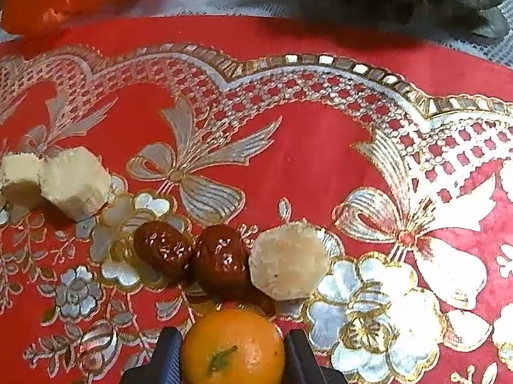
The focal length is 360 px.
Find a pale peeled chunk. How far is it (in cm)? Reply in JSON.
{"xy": [289, 262], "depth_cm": 12.3}
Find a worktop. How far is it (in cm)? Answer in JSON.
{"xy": [383, 121], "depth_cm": 15.4}
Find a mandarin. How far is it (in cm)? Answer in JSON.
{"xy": [234, 360], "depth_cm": 10.2}
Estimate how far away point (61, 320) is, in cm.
15.4
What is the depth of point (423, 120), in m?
0.149
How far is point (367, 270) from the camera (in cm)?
13.1
